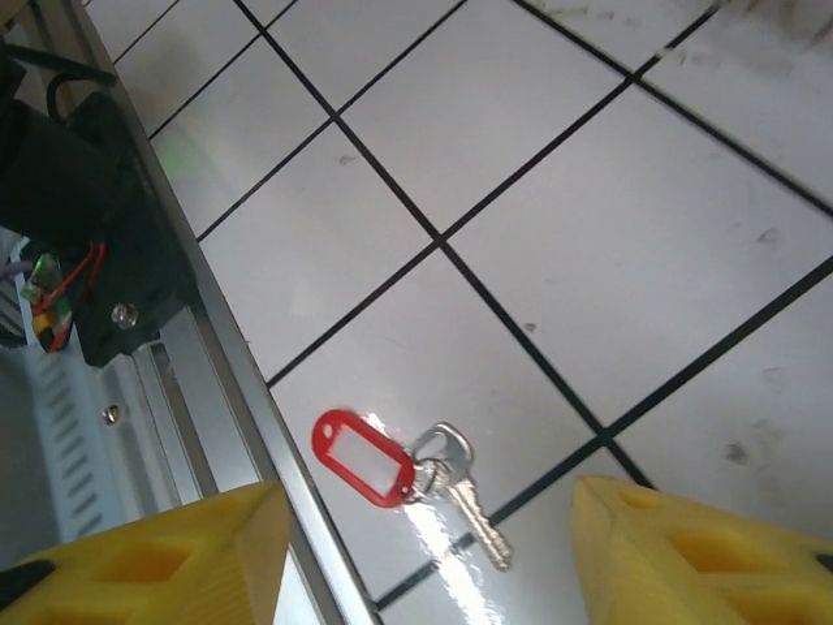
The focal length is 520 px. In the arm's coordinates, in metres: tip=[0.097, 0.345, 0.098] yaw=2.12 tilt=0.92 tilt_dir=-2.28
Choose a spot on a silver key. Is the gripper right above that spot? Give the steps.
Silver key: at (471, 512)
Spot straight below the gripper: (528, 517)
Error right in the picture ≈ -0.020 m
Error up in the picture ≈ 0.003 m
Picture right, in the arm's axes = (cos(yaw), sin(yaw)) = (cos(2.12), sin(2.12)) = (-0.522, 0.853)
Picture up, in the arm's axes = (-sin(yaw), cos(yaw)) = (-0.853, -0.522)
Move = error right * picture right + error up * picture up = -0.020 * (-0.522, 0.853) + 0.003 * (-0.853, -0.522) = (0.008, -0.019) m
New position = tip + move = (0.097, 0.345) + (0.008, -0.019) = (0.105, 0.326) m
Length of the move = sqrt(0.008^2 + (-0.019)^2) = 0.021 m
Lined up (within 0.02 m)? 0.021 >= 0.02, so no
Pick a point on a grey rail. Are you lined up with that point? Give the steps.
Grey rail: at (208, 404)
Spot straight below the gripper: (528, 517)
Error right in the picture ≈ -0.141 m
Error up in the picture ≈ 0.052 m
Picture right, in the arm's axes = (cos(yaw), sin(yaw)) = (cos(2.12), sin(2.12)) = (-0.522, 0.853)
Picture up, in the arm's axes = (-sin(yaw), cos(yaw)) = (-0.853, -0.522)
Move = error right * picture right + error up * picture up = -0.141 * (-0.522, 0.853) + 0.052 * (-0.853, -0.522) = (0.029, -0.147) m
New position = tip + move = (0.097, 0.345) + (0.029, -0.147) = (0.126, 0.198) m
Length of the move = sqrt(0.029^2 + (-0.147)^2) = 0.150 m
Lined up (within 0.02 m)? 0.150 >= 0.02, so no
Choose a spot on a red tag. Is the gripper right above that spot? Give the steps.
Red tag: at (363, 457)
Spot straight below the gripper: (528, 517)
Error right in the picture ≈ -0.061 m
Error up in the picture ≈ 0.023 m
Picture right, in the arm's axes = (cos(yaw), sin(yaw)) = (cos(2.12), sin(2.12)) = (-0.522, 0.853)
Picture up, in the arm's axes = (-sin(yaw), cos(yaw)) = (-0.853, -0.522)
Move = error right * picture right + error up * picture up = -0.061 * (-0.522, 0.853) + 0.023 * (-0.853, -0.522) = (0.012, -0.064) m
New position = tip + move = (0.097, 0.345) + (0.012, -0.064) = (0.109, 0.281) m
Length of the move = sqrt(0.012^2 + (-0.064)^2) = 0.065 m
Lined up (within 0.02 m)? 0.065 >= 0.02, so no
